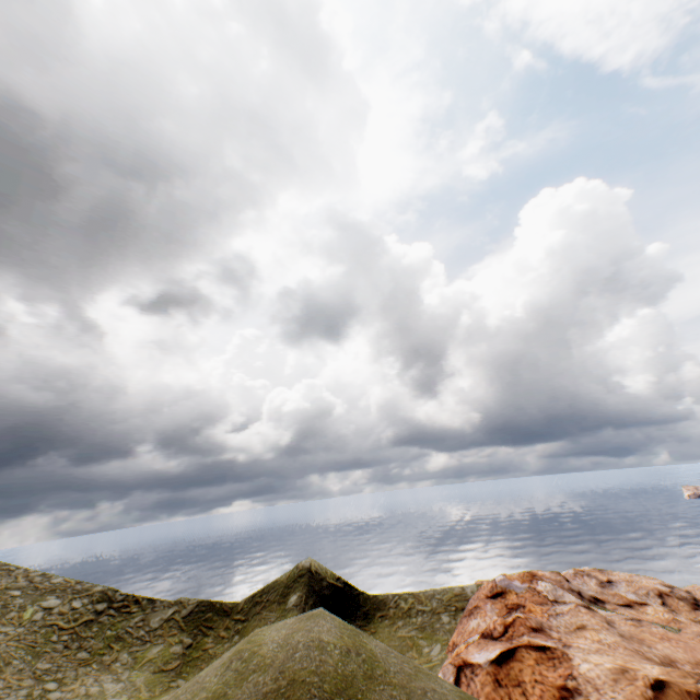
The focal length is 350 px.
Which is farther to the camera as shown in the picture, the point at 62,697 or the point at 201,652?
the point at 201,652

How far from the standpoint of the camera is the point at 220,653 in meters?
23.8

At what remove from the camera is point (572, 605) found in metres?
20.8

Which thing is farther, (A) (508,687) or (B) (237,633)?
(B) (237,633)

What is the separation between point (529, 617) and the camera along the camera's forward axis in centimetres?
1833

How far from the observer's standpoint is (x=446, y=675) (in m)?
16.1

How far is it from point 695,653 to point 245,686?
23600 mm

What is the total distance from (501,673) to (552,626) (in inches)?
218

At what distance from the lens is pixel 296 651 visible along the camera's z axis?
853 centimetres

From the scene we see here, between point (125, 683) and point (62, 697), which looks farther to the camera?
point (125, 683)

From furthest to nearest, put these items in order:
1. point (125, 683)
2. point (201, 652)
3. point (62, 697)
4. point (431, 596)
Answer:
1. point (431, 596)
2. point (201, 652)
3. point (125, 683)
4. point (62, 697)

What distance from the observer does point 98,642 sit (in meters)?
23.9

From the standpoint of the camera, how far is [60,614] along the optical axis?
25.1 m

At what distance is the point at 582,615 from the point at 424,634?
32.3 ft

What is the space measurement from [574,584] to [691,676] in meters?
20.5

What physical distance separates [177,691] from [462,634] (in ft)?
63.3

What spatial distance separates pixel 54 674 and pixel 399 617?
21.6 m

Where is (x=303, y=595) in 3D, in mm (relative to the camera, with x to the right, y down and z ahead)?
(-3374, 17824, 25406)

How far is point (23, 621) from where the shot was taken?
23.9 metres

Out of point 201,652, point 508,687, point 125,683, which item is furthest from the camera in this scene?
point 201,652

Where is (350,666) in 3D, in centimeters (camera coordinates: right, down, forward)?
(1, 753, 833)

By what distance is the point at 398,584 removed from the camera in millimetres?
78062

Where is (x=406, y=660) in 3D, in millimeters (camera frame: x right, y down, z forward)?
(1642, 9039, 10203)
